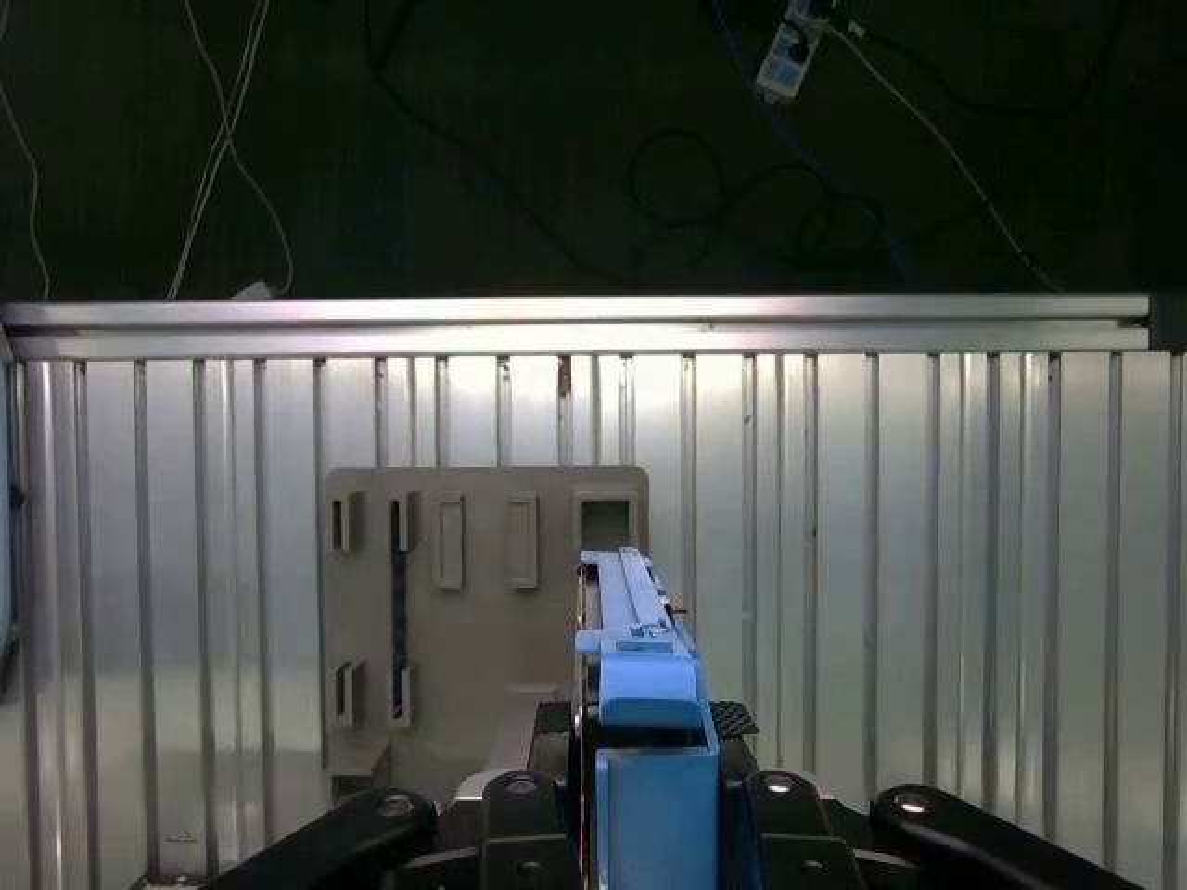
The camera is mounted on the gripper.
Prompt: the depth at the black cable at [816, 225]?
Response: I'd say 129.3 cm.

